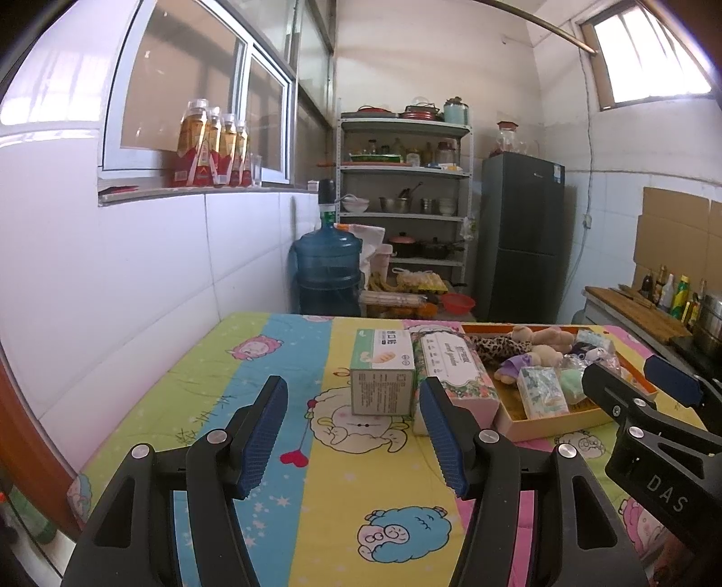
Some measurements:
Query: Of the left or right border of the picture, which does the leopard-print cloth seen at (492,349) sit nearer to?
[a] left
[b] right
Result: [b]
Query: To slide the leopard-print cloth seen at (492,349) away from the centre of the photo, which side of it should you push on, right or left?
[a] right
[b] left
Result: [b]
